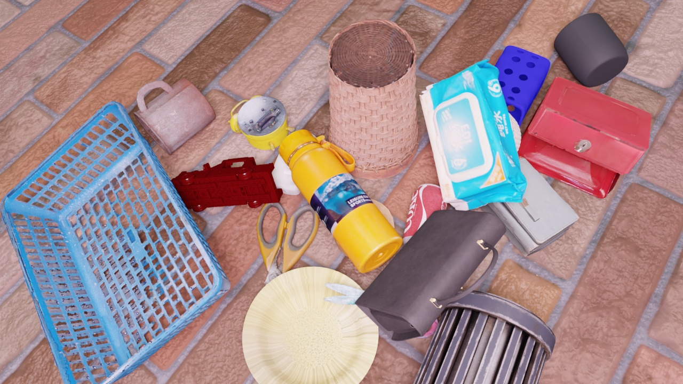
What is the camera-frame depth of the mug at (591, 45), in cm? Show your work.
Edges: (571, 21), (611, 78)
Real span across the line of sight: about 12.0 cm
Span in the image = sqrt((611 - 571)^2 + (78 - 21)^2) = 70 px
Focal length: about 490 px
Distance from the camera = focal length * real span / span in the image = 490 * 12.0 / 70 = 84.0 cm
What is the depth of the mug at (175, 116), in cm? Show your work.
Edges: (145, 84), (188, 139)
Real span across the line of sight: about 11.9 cm
Span in the image = sqrt((188 - 145)^2 + (139 - 84)^2) = 70 px
Distance from the camera = focal length * real span / span in the image = 490 * 11.9 / 70 = 83.3 cm
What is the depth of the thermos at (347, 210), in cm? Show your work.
Edges: (293, 131), (387, 260)
Real span across the line of sight: about 23.6 cm
Span in the image = sqrt((387 - 293)^2 + (260 - 131)^2) = 160 px
Distance from the camera = focal length * real span / span in the image = 490 * 23.6 / 160 = 72.3 cm
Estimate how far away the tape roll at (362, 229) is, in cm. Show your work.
Edges: (350, 209), (388, 260)
Real span across the line of sight: about 9.7 cm
Span in the image = sqrt((388 - 350)^2 + (260 - 209)^2) = 64 px
Distance from the camera = focal length * real span / span in the image = 490 * 9.7 / 64 = 74.3 cm
